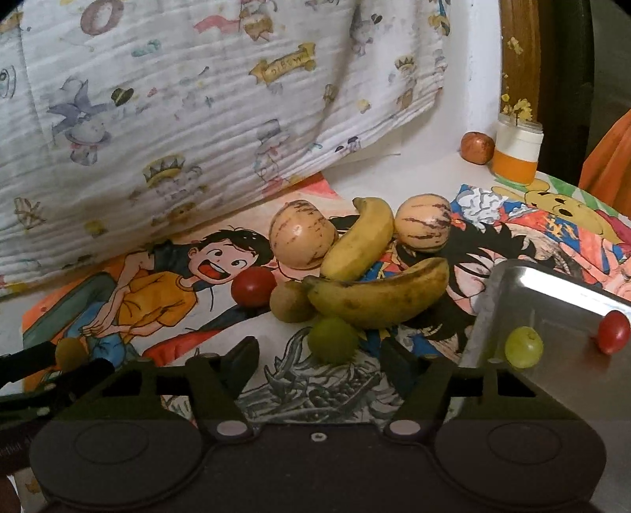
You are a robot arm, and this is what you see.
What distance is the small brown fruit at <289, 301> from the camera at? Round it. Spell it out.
Seven inches.
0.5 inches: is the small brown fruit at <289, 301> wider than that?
Yes.
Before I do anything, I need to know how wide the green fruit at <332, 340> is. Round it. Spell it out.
One inch.
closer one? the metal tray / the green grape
The green grape.
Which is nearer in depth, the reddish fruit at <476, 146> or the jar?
The jar.
